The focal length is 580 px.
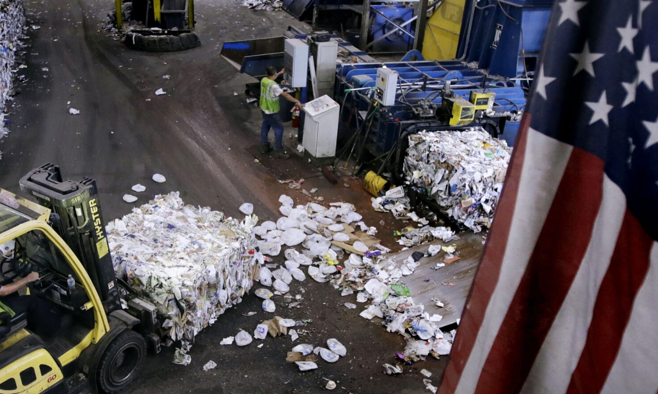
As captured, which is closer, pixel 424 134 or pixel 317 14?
pixel 424 134

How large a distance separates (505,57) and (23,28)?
1453 cm

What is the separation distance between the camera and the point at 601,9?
190 centimetres

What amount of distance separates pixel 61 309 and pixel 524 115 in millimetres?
4719

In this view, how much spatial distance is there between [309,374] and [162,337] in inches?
63.1

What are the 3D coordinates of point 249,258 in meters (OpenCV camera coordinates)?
(-0.96, 0.73, 6.84)

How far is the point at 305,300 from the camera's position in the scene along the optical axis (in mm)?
7059

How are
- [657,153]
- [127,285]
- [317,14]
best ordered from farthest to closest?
[317,14], [127,285], [657,153]

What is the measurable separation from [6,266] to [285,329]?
9.76 ft

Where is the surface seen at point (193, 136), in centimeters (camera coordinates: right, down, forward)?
(-266, -118, 1126)

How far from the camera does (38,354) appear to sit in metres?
4.60

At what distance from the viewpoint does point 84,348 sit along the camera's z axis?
5200 mm

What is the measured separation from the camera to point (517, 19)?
1051cm

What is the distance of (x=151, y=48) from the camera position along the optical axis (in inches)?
637

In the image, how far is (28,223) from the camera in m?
4.32

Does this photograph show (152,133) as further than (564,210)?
Yes

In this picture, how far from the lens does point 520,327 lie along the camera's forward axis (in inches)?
85.8

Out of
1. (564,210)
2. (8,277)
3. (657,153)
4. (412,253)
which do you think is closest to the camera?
(657,153)

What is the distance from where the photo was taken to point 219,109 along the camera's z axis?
12.6 m

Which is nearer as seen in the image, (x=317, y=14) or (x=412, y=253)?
(x=412, y=253)

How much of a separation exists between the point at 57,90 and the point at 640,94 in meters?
13.6

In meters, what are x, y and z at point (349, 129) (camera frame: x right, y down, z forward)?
(0.36, -1.23, 10.72)

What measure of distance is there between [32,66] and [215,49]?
16.2 feet
